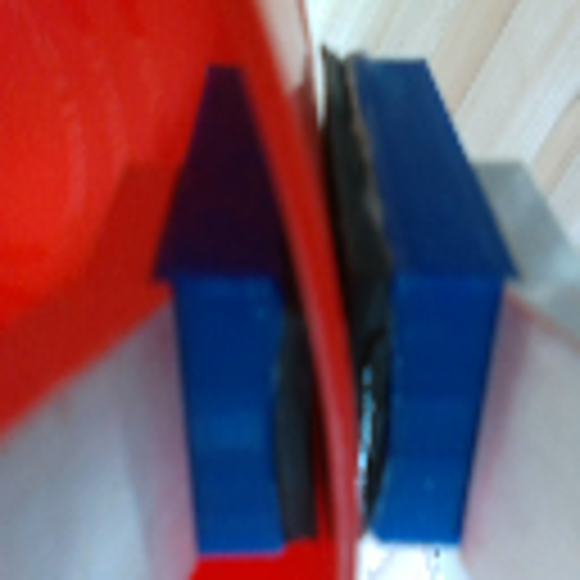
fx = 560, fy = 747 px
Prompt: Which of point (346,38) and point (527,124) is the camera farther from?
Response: Point (527,124).

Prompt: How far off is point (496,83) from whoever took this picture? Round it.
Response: 36 centimeters.

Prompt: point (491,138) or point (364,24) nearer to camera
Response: Point (364,24).

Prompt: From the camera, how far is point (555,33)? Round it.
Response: 35 centimeters.

